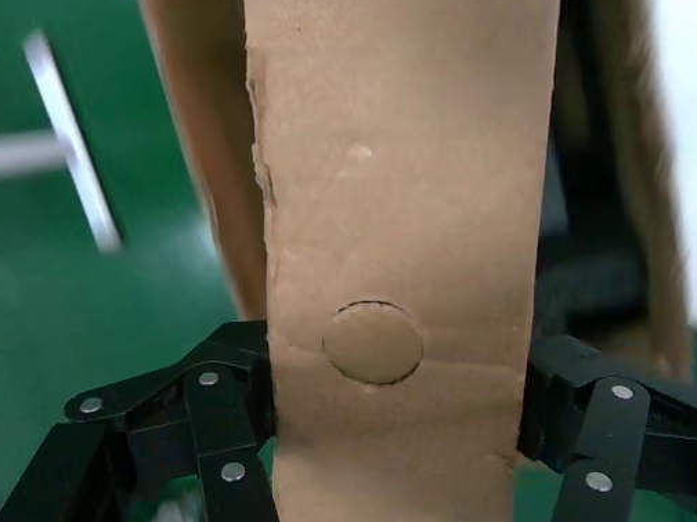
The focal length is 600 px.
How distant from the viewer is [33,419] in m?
1.529

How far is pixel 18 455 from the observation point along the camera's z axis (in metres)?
1.595

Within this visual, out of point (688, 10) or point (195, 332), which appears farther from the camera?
point (195, 332)

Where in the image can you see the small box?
[403,158]

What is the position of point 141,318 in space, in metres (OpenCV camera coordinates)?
(-0.461, 0.128, 1.319)

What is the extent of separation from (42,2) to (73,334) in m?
0.717

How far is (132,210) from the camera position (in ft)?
3.984

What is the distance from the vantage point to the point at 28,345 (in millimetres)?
1434

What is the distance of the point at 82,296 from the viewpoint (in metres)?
1.336

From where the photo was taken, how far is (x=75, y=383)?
144.5 centimetres

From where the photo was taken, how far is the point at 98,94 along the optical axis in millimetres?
1132

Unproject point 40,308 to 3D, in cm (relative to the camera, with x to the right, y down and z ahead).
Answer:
(-72.4, 11.2, 138.1)

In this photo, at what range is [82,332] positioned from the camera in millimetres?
1378

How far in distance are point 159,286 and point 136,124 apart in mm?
341

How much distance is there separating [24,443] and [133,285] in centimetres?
67.0

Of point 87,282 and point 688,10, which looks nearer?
point 688,10

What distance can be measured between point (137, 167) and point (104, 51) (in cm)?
21.7

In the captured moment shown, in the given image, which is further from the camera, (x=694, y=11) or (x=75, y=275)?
(x=75, y=275)
